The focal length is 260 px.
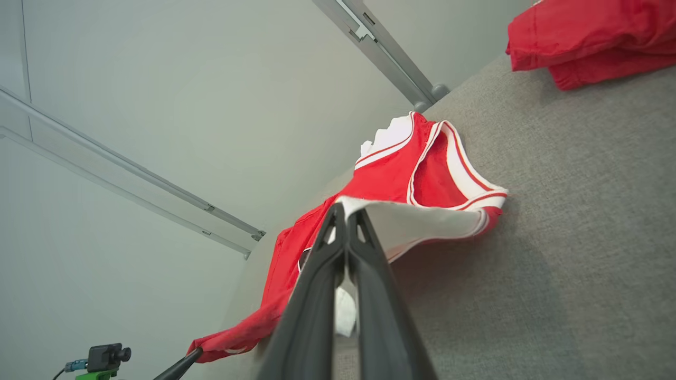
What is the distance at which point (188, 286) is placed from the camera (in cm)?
99.9

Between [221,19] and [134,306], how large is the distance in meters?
0.951

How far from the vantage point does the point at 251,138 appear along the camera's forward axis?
0.871 meters

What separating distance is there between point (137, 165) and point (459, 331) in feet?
4.095

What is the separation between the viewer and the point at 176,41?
2.202 ft

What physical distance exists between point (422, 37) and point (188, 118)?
0.738 m

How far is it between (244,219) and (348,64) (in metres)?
0.859

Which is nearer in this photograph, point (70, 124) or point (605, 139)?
point (605, 139)

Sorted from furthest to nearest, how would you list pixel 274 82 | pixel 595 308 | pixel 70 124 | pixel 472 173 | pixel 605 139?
pixel 70 124 > pixel 274 82 > pixel 472 173 > pixel 605 139 > pixel 595 308

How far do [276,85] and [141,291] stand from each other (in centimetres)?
85.7

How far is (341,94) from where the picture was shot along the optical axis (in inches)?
28.33

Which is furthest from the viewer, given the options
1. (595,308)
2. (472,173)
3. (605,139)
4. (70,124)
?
(70,124)

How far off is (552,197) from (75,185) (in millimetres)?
1342

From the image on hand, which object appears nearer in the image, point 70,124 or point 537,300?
point 537,300

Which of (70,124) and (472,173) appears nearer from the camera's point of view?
(472,173)

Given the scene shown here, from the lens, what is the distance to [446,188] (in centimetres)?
25.2

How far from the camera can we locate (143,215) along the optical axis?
3.356ft

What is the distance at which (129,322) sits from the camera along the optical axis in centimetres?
84.3

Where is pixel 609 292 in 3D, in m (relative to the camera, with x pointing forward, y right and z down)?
(0.131, 0.144, 0.055)

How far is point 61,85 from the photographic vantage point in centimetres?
78.4

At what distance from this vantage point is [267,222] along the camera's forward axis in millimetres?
1211

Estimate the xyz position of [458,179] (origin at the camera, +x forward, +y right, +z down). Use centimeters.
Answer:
(24.6, 11.4, -0.8)

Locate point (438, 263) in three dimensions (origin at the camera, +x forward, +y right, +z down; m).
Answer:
(0.221, 0.086, 0.064)
